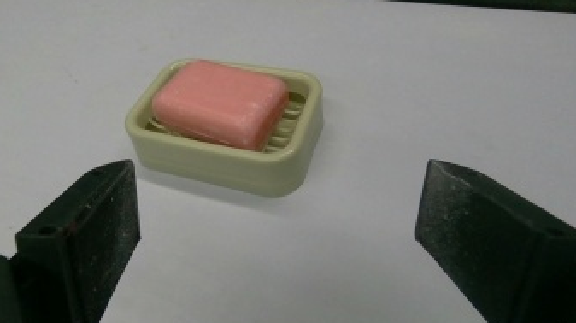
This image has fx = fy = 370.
the pink soap bar longest dimension	78 mm
distance from camera to the pink soap bar	227 mm
